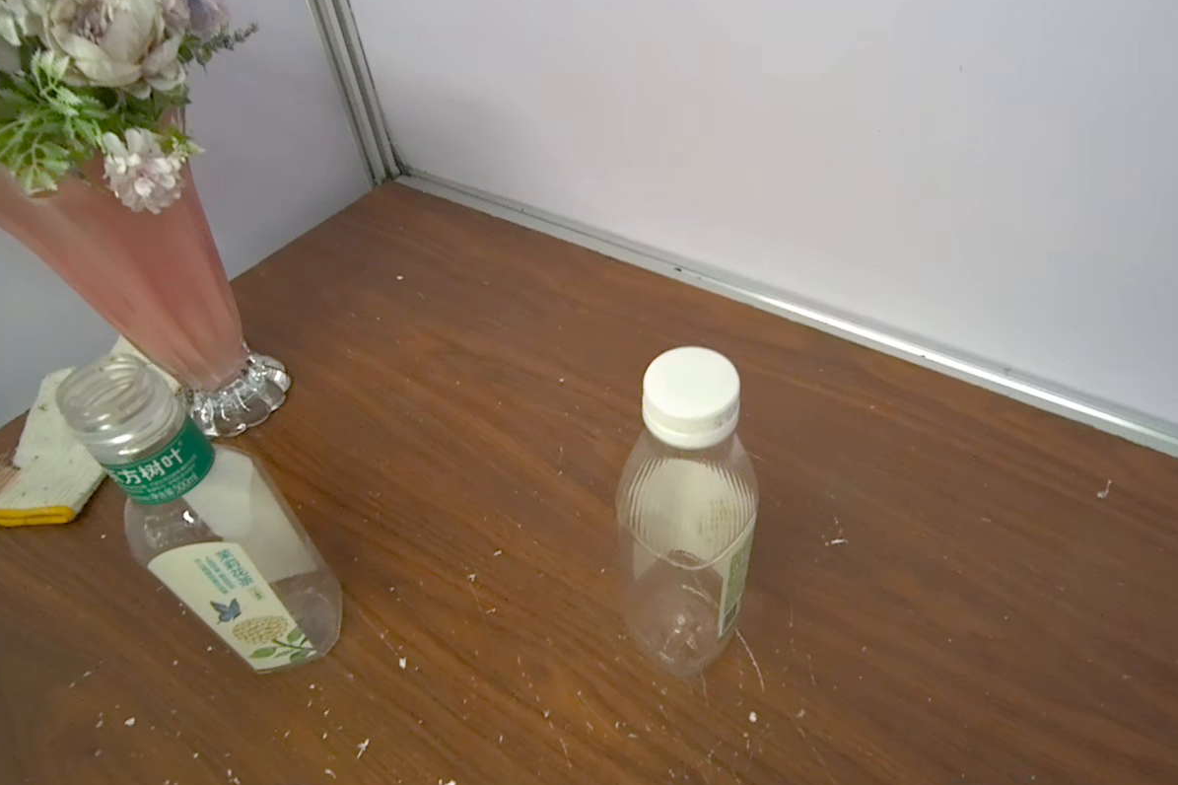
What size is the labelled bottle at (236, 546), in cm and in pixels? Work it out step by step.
True size ≈ 20.2 cm
Edge pixels: (61, 383), (336, 639)
Apparent size = √((336 − 61)² + (639 − 383)²) = 376 px
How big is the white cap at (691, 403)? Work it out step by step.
True size ≈ 4.4 cm
Edge pixels: (691, 346), (691, 449)
Apparent size = 449 − 346 = 103 px
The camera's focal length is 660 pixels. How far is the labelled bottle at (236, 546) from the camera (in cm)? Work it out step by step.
Depth = focal length × true size / apparent size = 660 × 20.2 / 376 = 35.5 cm
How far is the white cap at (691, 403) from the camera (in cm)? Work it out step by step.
Depth = focal length × true size / apparent size = 660 × 4.4 / 103 = 28.2 cm
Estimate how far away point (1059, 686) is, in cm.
39.7
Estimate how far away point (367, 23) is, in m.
0.709
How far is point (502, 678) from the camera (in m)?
0.413
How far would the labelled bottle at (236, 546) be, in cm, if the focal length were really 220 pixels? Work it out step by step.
Depth = focal length × true size / apparent size = 220 × 20.2 / 376 = 11.8 cm
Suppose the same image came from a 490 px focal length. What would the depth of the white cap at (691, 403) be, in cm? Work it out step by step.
Depth = focal length × true size / apparent size = 490 × 4.4 / 103 = 20.9 cm
